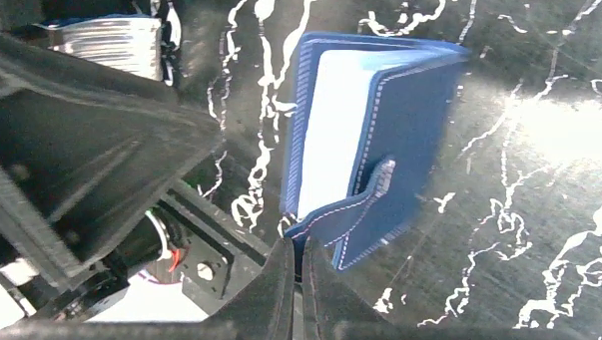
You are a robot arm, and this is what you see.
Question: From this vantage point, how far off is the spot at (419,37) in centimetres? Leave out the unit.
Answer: 22.2

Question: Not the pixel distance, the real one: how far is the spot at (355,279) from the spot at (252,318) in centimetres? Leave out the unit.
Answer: 25.4

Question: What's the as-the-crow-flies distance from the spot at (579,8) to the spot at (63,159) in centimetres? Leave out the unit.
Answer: 20.7

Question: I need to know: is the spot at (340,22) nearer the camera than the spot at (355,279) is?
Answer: Yes.

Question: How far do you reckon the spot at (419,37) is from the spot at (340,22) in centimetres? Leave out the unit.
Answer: 4.6

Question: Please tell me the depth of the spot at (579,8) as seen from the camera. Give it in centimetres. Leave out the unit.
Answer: 18.0

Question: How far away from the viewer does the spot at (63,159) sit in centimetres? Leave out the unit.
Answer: 14.3

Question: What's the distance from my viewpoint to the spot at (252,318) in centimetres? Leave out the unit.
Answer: 7.8

